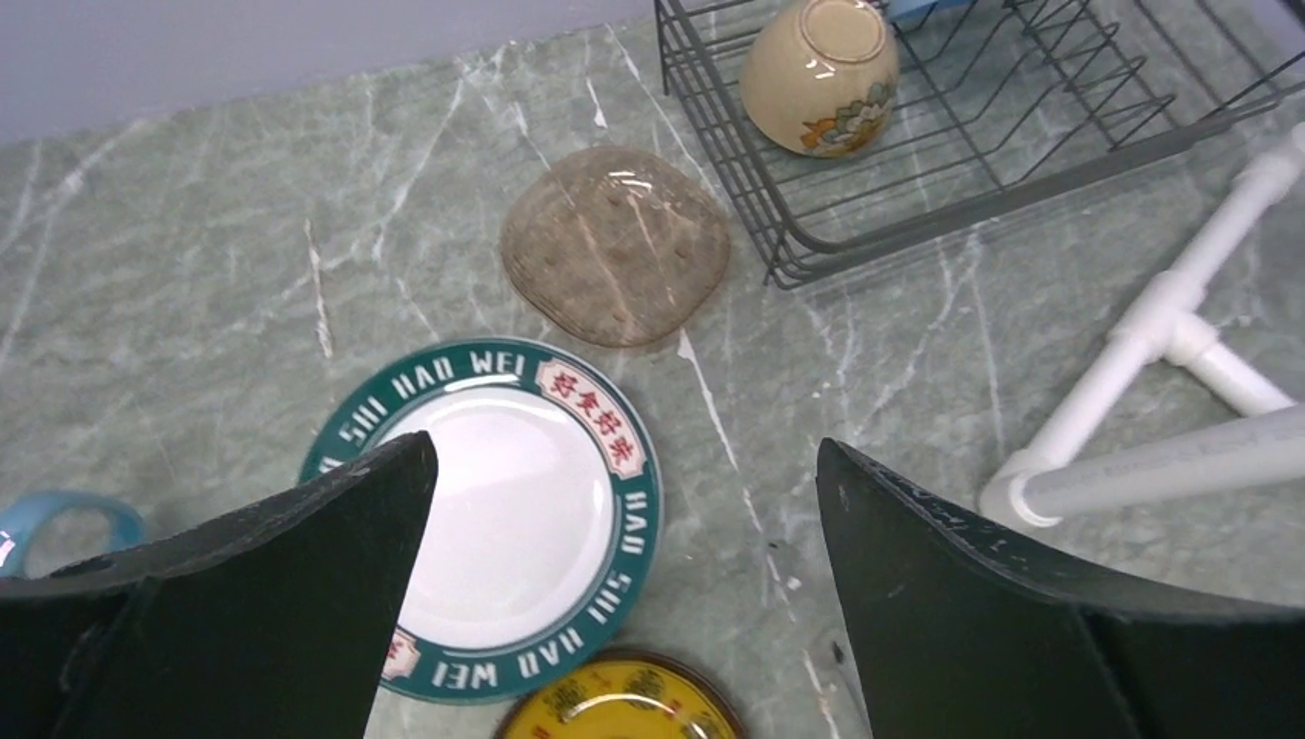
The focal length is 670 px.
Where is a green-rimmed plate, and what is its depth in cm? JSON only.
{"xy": [545, 507], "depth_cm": 38.6}
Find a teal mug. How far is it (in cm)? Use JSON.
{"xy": [42, 504], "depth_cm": 29.9}
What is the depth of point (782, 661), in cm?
38.4
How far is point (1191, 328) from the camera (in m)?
0.44
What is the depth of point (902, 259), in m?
0.48
